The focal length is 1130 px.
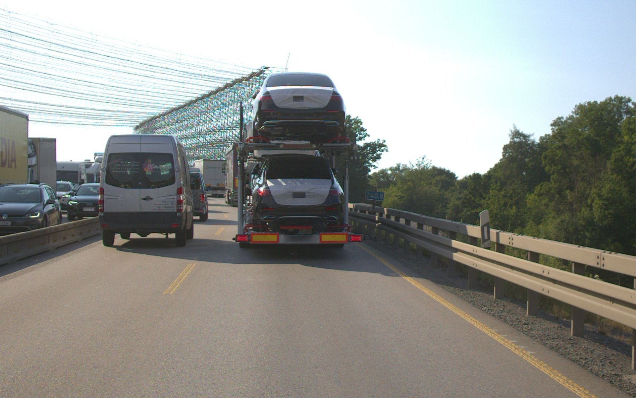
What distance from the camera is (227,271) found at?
19.7m

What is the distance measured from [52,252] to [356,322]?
42.4 feet

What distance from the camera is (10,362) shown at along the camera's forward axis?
9632mm

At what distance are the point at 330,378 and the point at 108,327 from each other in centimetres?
372

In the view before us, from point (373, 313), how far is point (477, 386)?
5.08 metres

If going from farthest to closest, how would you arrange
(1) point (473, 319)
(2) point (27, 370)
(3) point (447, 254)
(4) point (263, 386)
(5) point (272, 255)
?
(5) point (272, 255), (3) point (447, 254), (1) point (473, 319), (2) point (27, 370), (4) point (263, 386)

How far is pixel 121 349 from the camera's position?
10.4 metres

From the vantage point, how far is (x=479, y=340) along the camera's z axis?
1139cm

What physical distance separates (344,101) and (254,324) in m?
10.3

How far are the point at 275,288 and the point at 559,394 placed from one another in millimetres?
8748

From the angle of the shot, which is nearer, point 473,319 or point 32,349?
point 32,349

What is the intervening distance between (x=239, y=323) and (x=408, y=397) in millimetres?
4448

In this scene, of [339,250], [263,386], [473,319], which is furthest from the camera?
[339,250]

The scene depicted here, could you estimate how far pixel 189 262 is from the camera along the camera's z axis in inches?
847

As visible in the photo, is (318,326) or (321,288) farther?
(321,288)

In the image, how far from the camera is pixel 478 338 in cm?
1145

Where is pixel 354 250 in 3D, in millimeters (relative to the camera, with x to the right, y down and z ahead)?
(877, 1256, 25713)

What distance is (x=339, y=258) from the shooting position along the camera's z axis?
22.8 metres

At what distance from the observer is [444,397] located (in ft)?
27.2

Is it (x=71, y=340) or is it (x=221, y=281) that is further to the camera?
(x=221, y=281)

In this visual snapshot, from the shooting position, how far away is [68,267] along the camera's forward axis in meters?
20.2

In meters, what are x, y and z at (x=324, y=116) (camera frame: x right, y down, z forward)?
(0.16, -1.50, 22.04)

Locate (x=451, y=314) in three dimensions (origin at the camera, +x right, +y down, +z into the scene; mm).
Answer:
(1628, 1427, 13602)
